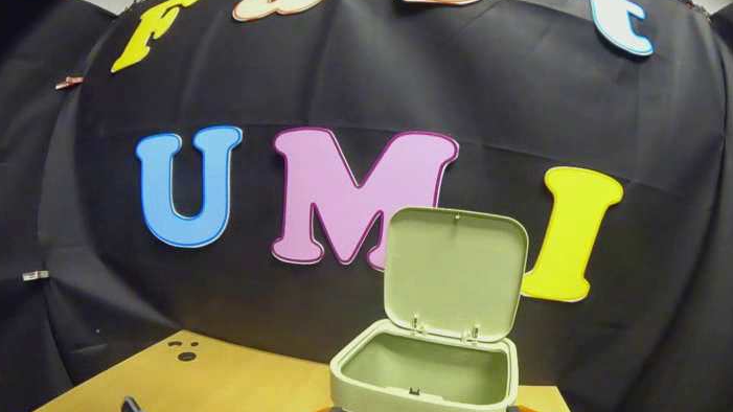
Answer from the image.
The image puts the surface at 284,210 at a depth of 66.1 centimeters.
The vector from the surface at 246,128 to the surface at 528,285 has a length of 67.2 centimeters.
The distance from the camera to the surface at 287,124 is 64.0 centimeters.
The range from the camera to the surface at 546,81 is 53.1 centimeters.
